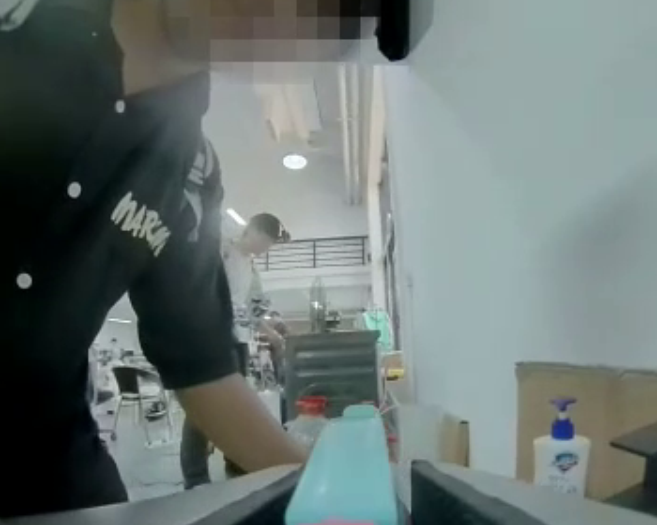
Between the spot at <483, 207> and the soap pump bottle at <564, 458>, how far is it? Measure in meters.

Approximately 0.71 m.

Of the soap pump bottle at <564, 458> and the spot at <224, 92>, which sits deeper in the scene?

The spot at <224, 92>.

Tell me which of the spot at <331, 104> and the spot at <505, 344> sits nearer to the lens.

The spot at <505, 344>.

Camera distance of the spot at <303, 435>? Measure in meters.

Approximately 1.01 m.

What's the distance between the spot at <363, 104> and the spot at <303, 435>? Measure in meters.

Approximately 4.79 m.

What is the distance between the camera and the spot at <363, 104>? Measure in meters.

Approximately 4.44 m.

